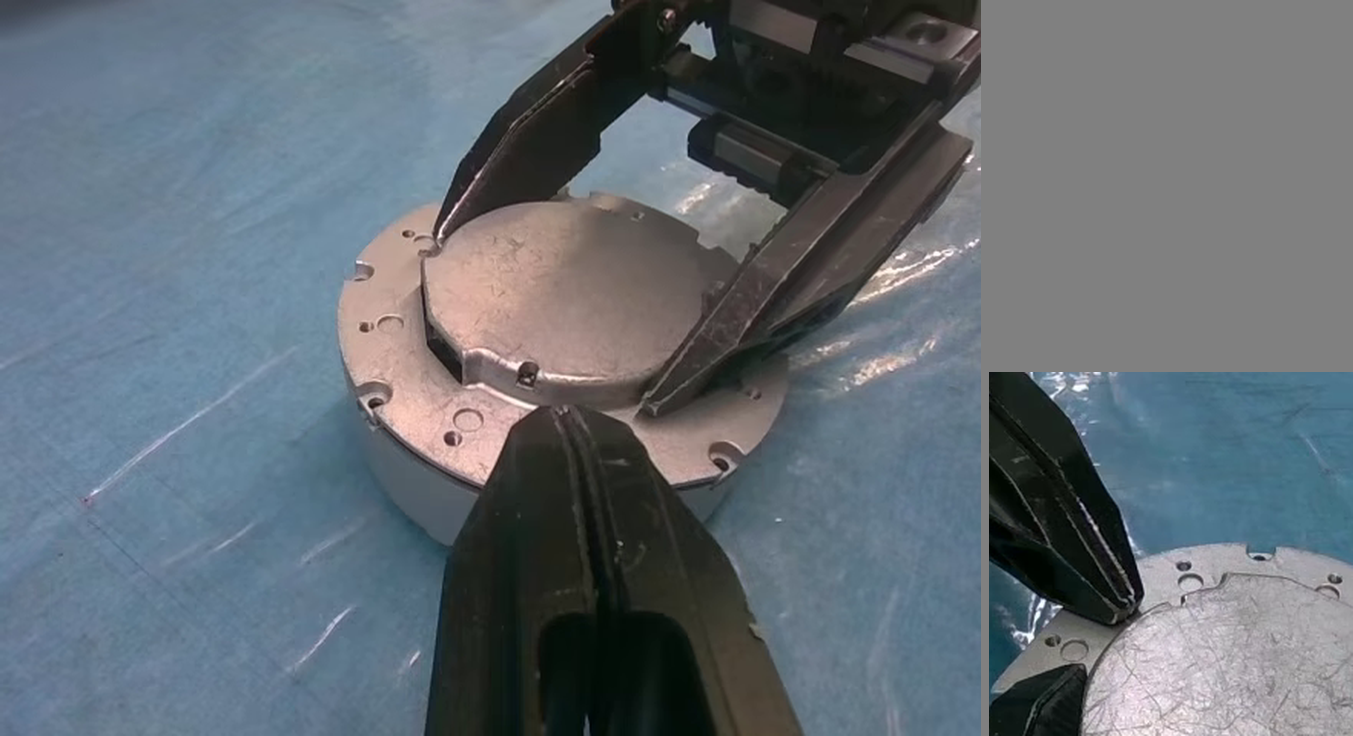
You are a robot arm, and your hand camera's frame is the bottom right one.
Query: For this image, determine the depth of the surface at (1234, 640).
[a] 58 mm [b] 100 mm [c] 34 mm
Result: b
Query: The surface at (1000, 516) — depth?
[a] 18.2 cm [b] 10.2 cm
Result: b
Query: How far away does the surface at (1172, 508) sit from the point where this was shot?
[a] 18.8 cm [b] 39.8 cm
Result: a
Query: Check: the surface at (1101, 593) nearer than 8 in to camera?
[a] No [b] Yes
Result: b
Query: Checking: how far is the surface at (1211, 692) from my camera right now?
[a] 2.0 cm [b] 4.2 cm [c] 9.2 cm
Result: c
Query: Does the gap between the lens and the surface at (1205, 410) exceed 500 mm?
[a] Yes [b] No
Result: b
